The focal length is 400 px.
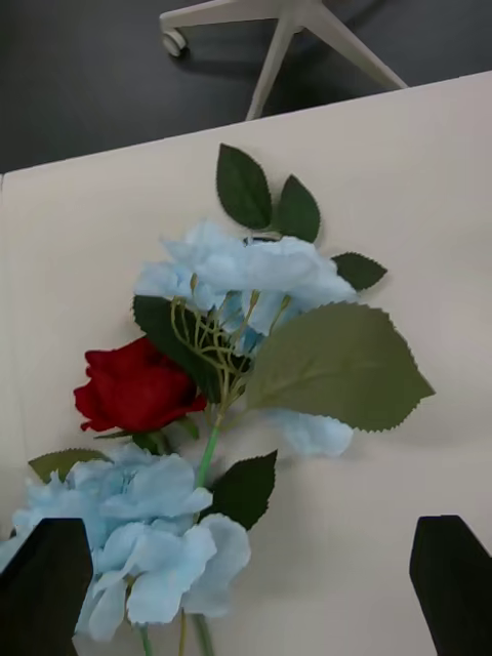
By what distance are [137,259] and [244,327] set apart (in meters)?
0.130

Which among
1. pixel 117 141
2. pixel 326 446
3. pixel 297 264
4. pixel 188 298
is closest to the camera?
pixel 297 264

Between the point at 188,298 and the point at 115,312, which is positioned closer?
the point at 188,298

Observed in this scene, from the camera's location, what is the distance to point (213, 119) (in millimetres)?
1098

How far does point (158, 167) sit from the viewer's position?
0.321m

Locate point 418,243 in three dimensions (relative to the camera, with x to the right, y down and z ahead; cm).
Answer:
(13.0, -6.3, 29.2)

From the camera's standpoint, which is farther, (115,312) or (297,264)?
(115,312)

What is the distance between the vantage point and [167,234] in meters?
0.317

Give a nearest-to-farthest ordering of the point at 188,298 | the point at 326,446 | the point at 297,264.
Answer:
the point at 297,264 → the point at 188,298 → the point at 326,446

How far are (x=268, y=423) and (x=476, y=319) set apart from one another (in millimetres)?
167

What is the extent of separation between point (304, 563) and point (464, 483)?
127 mm

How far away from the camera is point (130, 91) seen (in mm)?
1140

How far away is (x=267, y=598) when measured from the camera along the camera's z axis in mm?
291

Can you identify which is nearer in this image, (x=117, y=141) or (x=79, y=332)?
(x=79, y=332)

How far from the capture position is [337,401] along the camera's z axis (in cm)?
23.3

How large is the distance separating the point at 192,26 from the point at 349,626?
1301mm

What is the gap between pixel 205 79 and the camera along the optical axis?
110.9 cm

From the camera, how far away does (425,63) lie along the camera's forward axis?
103.0cm

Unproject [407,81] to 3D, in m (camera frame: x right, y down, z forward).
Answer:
(0.431, -0.642, 1.031)

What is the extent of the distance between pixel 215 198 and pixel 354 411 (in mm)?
191

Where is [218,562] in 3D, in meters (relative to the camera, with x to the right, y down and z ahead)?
(-0.012, 0.124, 0.213)

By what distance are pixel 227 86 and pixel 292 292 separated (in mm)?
1096

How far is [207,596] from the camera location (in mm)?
211
